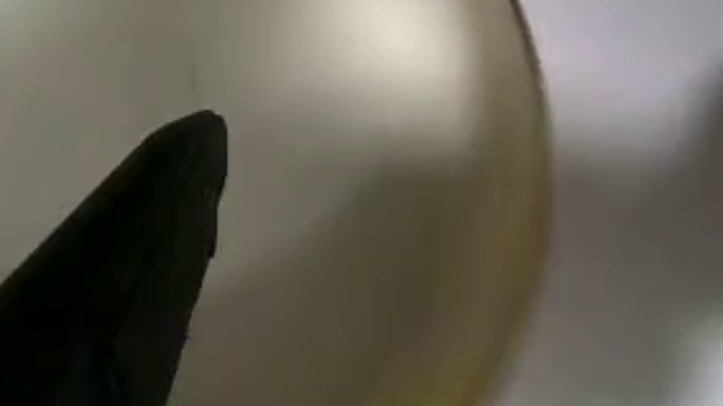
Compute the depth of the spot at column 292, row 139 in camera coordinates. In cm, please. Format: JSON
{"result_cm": 18.5}
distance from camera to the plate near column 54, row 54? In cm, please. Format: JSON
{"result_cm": 19.3}
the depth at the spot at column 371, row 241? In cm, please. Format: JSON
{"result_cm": 17.8}
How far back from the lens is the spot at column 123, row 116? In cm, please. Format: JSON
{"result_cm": 19.2}
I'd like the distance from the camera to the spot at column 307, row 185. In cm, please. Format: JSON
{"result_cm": 18.4}
